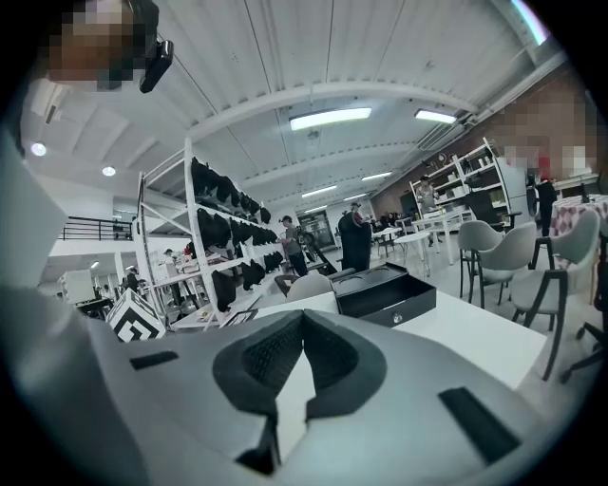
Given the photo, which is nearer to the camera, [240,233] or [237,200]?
[240,233]

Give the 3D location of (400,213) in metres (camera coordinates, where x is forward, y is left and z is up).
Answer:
(4.242, -3.250, 0.935)

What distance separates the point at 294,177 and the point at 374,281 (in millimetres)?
3827

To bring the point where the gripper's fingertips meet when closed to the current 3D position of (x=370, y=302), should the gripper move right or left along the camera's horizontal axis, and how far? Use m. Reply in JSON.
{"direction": "right", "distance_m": 0.204}

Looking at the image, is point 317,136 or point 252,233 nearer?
point 252,233

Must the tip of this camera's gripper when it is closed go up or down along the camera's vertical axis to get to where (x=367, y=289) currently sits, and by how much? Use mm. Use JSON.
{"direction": "down", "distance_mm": 91}

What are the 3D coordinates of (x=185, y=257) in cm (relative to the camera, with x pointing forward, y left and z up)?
(77.6, 77.2, -11.1)

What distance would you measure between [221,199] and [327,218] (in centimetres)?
389.0

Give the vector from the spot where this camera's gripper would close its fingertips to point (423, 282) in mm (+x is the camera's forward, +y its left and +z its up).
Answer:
(196, -319, -56)

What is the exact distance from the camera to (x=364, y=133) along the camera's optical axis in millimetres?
2456

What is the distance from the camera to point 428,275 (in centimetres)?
166.6

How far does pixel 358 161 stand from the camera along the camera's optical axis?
3.622 m

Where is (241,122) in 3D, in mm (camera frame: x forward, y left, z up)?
(1569, 868, 1650)

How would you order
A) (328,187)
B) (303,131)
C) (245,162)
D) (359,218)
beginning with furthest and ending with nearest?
1. (328,187)
2. (245,162)
3. (303,131)
4. (359,218)

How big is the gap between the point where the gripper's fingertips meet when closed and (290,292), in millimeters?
838

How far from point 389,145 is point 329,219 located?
9.314ft

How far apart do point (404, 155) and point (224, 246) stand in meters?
5.076

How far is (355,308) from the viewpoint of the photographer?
1.272 ft

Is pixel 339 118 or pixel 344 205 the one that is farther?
pixel 344 205

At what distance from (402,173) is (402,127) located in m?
2.134

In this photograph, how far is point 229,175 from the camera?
8.915 feet

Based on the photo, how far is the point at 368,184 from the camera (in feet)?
14.425

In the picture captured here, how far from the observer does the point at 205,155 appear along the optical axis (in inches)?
73.80

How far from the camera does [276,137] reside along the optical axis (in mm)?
2097

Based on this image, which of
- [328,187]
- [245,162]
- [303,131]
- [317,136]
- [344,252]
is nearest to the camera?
[344,252]

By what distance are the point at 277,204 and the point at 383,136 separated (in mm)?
3586

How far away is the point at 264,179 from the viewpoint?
3152 mm
